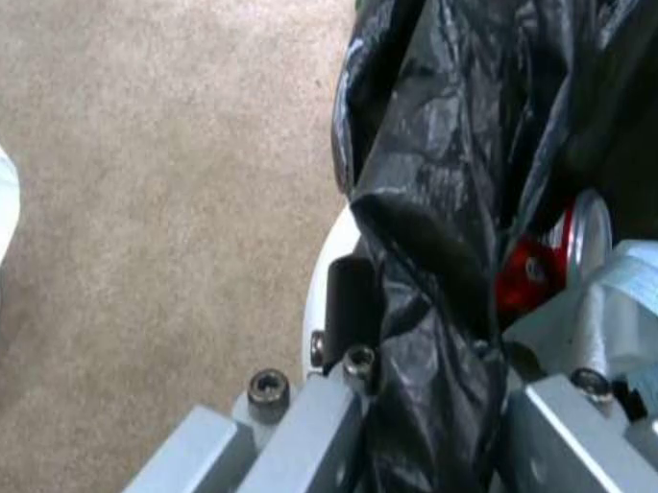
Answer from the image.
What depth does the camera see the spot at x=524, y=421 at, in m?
0.088m.
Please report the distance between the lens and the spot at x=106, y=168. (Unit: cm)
59.0cm.
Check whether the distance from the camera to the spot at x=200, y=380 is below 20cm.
No.
